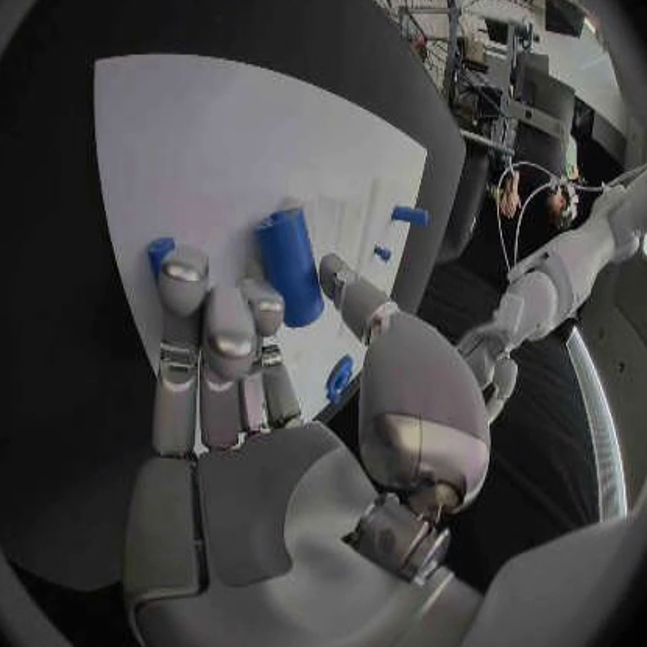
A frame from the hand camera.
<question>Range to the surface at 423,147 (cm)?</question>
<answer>25.1</answer>
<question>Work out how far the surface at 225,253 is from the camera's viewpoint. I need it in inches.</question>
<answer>4.5</answer>
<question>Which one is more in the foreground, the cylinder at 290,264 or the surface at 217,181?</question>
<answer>surface at 217,181</answer>
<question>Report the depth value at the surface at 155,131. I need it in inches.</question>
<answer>2.2</answer>
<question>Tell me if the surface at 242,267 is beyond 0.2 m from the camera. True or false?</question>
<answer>false</answer>
